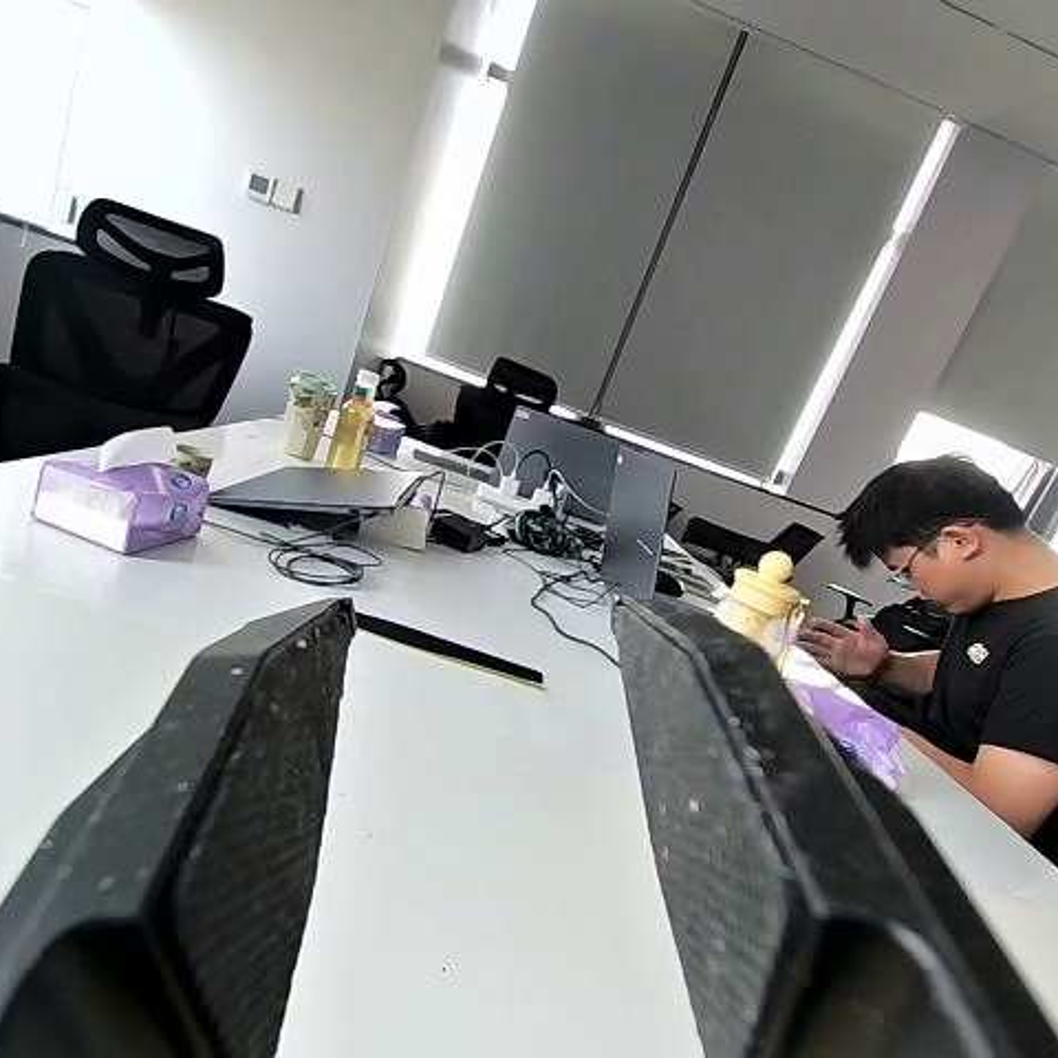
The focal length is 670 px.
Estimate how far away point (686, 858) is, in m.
0.070
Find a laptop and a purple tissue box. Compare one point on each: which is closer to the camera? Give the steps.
Laptop: at (646, 479), depth ≈ 91.8 cm
Purple tissue box: at (126, 508), depth ≈ 58.7 cm
Comparison: 58.7 < 91.8
Closer: purple tissue box
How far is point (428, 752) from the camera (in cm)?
46.8
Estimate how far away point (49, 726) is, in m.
0.364
